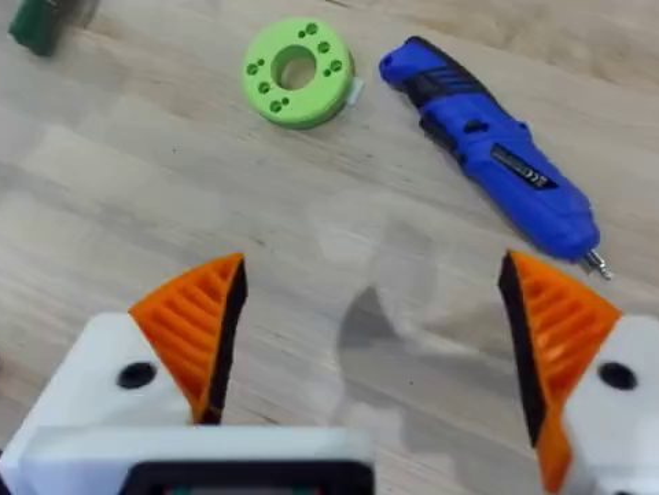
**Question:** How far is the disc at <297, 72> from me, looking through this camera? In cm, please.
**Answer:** About 41.9 centimetres.

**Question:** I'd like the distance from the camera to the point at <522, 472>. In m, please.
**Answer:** Estimated at 0.351 metres.

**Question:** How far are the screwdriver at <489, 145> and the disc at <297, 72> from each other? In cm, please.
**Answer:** About 17.6 centimetres, straight-line.

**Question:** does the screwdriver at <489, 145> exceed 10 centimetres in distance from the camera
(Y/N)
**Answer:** Y.

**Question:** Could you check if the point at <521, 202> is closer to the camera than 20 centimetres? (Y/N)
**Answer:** N.

